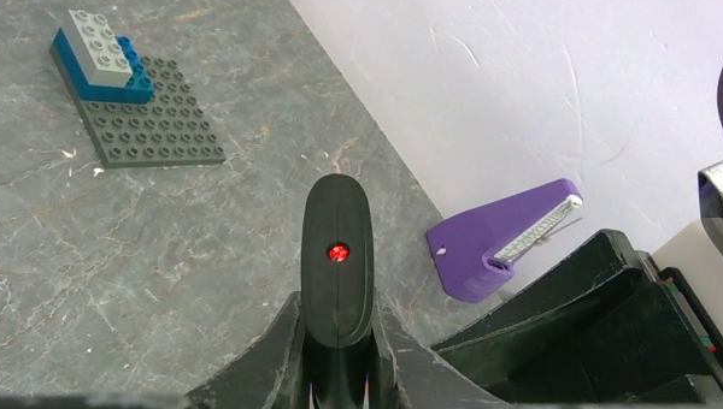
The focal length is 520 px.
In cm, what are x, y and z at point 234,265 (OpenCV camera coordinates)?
(-11.5, 5.5, 46.4)

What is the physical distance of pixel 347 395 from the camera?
116 millimetres

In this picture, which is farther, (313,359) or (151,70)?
(151,70)

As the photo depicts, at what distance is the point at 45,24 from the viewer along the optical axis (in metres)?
0.471

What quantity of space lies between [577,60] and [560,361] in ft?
2.062

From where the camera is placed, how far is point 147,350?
36.1 centimetres

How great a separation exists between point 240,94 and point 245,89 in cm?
1.5

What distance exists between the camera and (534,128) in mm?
796

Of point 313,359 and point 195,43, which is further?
point 195,43

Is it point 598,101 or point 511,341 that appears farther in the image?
point 598,101

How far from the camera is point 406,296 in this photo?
2.065ft

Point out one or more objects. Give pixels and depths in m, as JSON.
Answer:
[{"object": "remote", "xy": [338, 249], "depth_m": 0.106}]

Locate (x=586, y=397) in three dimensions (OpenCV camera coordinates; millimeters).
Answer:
(94, 81, 213)

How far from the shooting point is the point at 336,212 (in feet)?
0.354

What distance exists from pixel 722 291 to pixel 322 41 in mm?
844

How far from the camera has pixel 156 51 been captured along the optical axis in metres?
0.559

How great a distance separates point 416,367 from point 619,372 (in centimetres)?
14.9

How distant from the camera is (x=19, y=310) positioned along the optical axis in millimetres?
317
